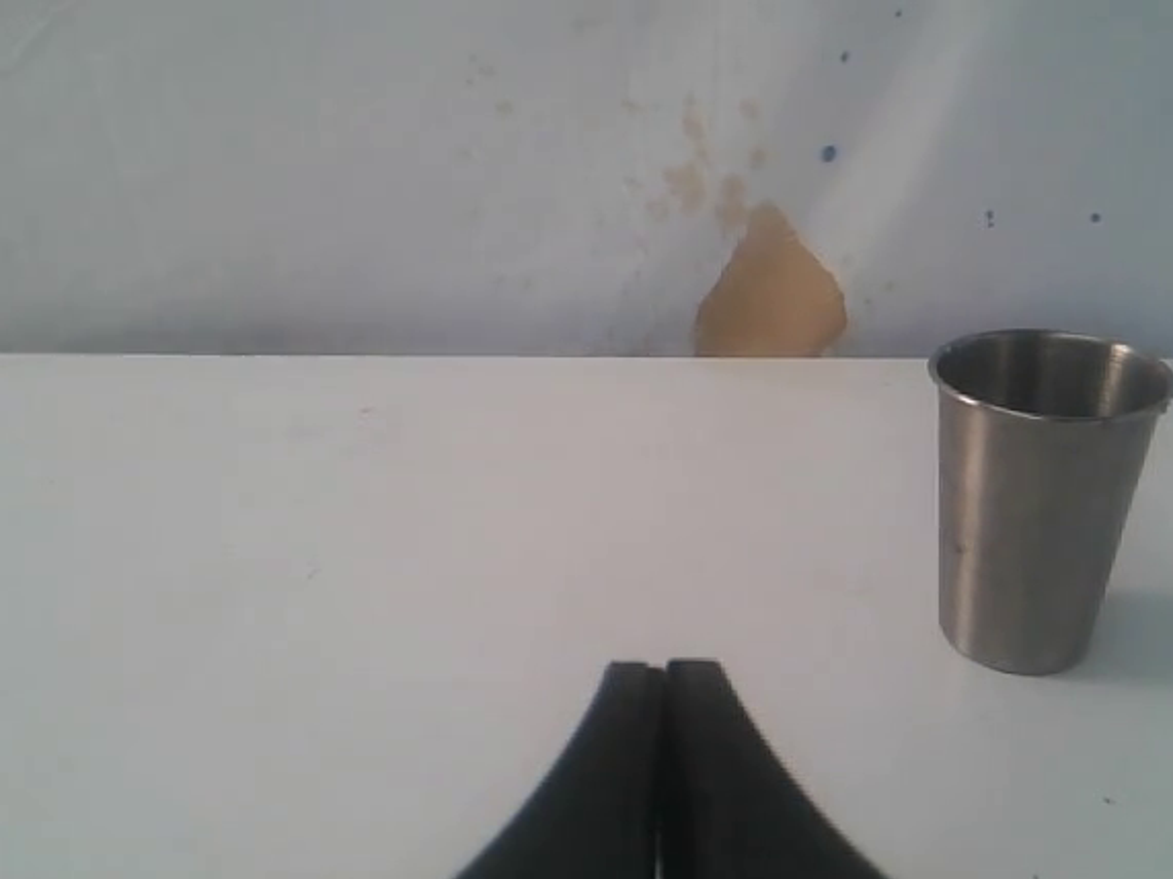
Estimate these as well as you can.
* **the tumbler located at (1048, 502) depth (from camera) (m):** 0.370
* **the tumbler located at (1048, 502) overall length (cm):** 13.7
